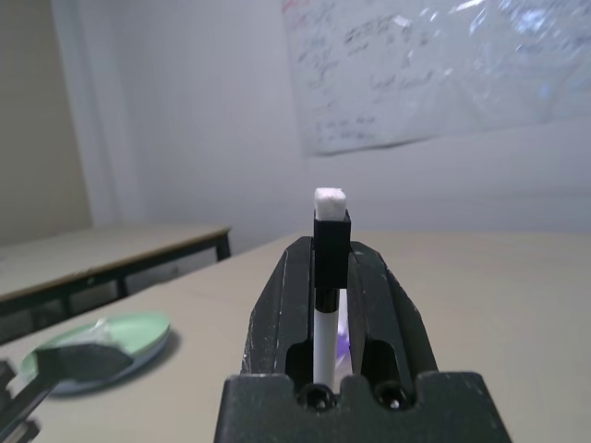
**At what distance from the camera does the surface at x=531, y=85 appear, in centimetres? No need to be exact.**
It's about 112cm away.

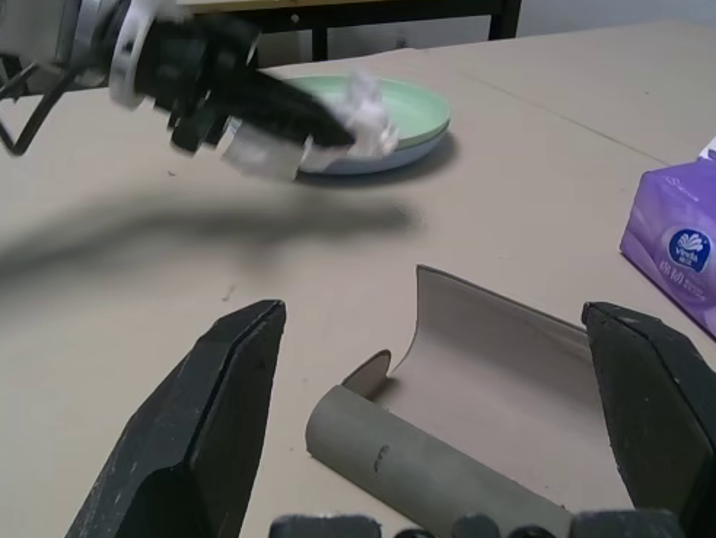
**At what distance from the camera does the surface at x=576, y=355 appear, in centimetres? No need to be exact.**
It's about 23cm away.

